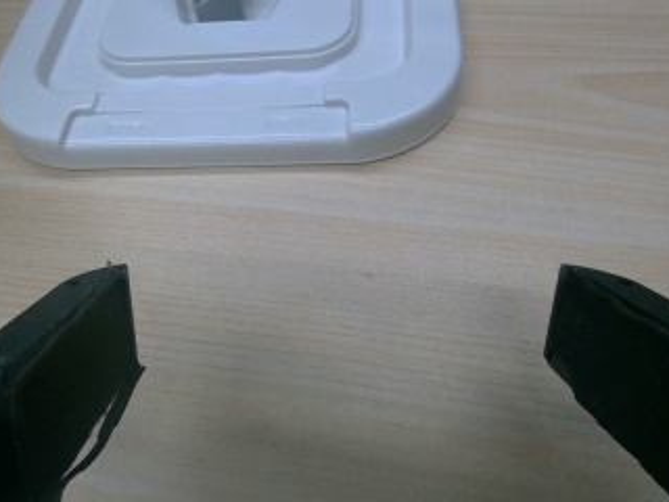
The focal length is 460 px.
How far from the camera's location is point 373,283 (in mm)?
128

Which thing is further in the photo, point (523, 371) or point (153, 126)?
point (153, 126)

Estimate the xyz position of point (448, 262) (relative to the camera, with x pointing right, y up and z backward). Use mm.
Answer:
(32, -3, -130)

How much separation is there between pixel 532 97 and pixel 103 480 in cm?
17.2

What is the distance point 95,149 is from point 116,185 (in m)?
0.01

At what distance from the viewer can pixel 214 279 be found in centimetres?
12.9

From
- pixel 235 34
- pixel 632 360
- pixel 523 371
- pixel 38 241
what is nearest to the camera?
pixel 632 360

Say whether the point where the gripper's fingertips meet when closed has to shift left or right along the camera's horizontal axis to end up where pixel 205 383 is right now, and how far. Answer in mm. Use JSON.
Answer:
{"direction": "left", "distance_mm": 33}

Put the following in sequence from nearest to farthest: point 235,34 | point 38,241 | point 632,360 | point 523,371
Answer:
point 632,360, point 523,371, point 38,241, point 235,34

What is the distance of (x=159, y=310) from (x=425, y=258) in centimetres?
7.6

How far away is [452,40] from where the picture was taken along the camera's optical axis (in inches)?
6.16

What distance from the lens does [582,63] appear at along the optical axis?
0.17 meters

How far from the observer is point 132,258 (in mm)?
133

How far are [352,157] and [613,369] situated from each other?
0.303 ft

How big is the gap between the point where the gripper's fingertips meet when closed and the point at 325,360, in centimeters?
2.3

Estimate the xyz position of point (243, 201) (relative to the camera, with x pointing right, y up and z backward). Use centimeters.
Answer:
(-2.9, 1.6, -14.2)

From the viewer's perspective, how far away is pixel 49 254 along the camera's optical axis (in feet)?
0.44

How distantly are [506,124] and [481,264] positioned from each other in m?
0.05

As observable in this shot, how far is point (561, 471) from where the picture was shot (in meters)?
0.10

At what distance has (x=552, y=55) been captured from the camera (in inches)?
6.65

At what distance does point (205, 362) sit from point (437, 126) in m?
0.10

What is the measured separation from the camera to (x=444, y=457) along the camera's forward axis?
0.11 metres

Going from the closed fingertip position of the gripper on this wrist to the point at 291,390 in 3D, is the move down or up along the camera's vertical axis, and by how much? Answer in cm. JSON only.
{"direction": "down", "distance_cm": 2.9}

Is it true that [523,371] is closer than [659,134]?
Yes

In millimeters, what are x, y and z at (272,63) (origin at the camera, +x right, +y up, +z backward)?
(-22, 66, -158)

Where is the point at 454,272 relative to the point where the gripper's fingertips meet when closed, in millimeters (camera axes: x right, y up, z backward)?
(33, 0, -16)
